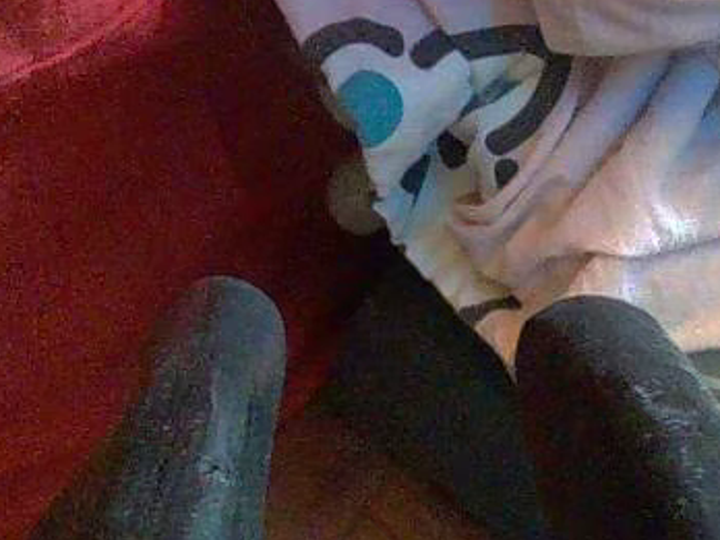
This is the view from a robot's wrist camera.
the point at x=654, y=98 camera depth:
27.5 centimeters
the point at x=197, y=390 compared to the point at x=658, y=13, nearer:
The point at x=197, y=390
the point at x=501, y=224 vs the point at x=199, y=396 farther:
The point at x=501, y=224
the point at x=414, y=13 depth from viewpoint:
27.9 centimeters
the point at x=654, y=98 to the point at x=712, y=439 straight line:
22.8 centimeters
the point at x=712, y=439 depth estimate:
6.9 centimeters
distance the point at x=414, y=13 to the point at x=197, y=390:
23.0 centimeters
direct distance the point at x=658, y=13–the point at x=501, y=224:
10.2 centimeters
